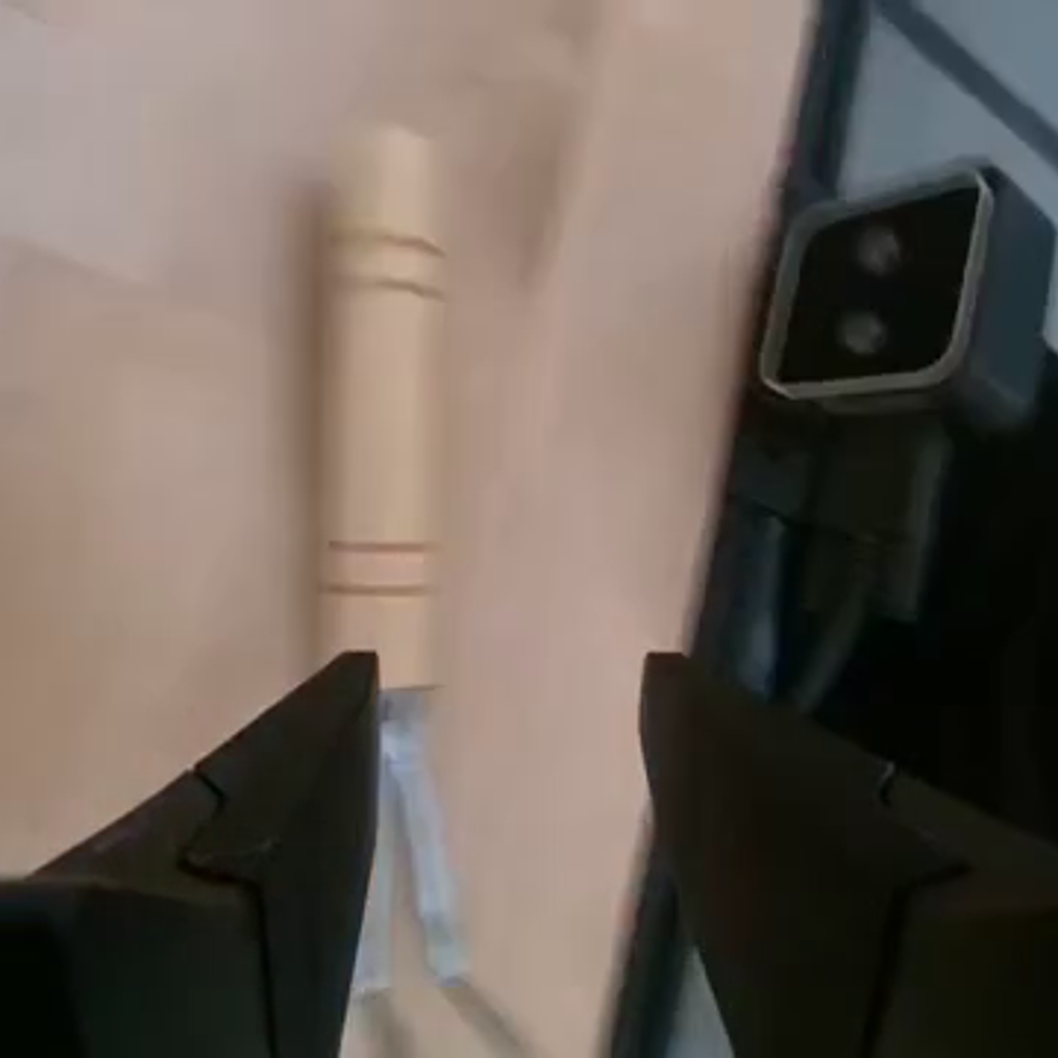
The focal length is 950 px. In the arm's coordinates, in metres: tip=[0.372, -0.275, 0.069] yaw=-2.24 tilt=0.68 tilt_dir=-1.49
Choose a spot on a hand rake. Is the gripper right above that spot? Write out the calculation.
Hand rake: pixel (380, 398)
Going straight down, the gripper lands at: (292, 678)
Gap right in the picture: about 0.008 m
Gap up in the picture: about 0.047 m
Picture right, in the arm's axes = (cos(yaw), sin(yaw)) = (cos(-2.24), sin(-2.24)) = (-0.620, -0.784)
Picture up, in the arm's axes = (-sin(yaw), cos(yaw)) = (0.784, -0.620)
Move = gap right * picture right + gap up * picture up = 0.008 * (-0.620, -0.784) + 0.047 * (0.784, -0.620) = (0.032, -0.035) m
Target = tip + move = (0.372, -0.275) + (0.032, -0.035) = (0.404, -0.310) m
Length of the move = sqrt(0.032^2 + (-0.035)^2) = 0.047 m
Lined up (within 0.02 m)? 0.047 >= 0.02, so no
